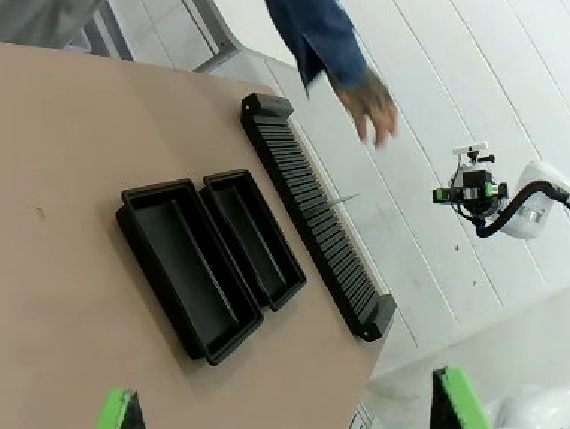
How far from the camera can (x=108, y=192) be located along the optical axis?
1.737ft

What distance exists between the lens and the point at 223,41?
1215 mm

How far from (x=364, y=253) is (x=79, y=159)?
65.71 inches

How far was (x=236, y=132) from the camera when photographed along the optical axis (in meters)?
0.887

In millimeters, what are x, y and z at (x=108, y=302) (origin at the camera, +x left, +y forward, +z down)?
(157, 457, 77)

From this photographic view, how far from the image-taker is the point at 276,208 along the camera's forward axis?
88.4 cm

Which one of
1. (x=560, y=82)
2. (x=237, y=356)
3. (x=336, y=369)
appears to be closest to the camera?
(x=237, y=356)

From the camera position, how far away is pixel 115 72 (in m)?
0.643

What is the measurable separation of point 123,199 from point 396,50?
1.656m

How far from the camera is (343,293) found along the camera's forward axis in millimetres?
910

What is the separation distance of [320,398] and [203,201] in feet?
1.005

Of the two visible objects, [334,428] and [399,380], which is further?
[399,380]

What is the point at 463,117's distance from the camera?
1.879 meters

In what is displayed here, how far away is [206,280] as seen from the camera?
0.607 meters

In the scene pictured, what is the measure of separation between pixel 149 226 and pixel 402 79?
1586mm

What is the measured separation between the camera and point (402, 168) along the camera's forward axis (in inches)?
78.40

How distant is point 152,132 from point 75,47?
1.538 metres

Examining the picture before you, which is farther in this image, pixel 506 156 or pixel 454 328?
pixel 454 328

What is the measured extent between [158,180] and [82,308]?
0.229m

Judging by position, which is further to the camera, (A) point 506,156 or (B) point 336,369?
(A) point 506,156

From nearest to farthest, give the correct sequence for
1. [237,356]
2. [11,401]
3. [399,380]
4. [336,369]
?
1. [11,401]
2. [237,356]
3. [336,369]
4. [399,380]

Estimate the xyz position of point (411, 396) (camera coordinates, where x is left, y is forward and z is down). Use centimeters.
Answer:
(-51.0, 207.3, 74.0)

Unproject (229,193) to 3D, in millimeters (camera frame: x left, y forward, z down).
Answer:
(78, 751, -29)
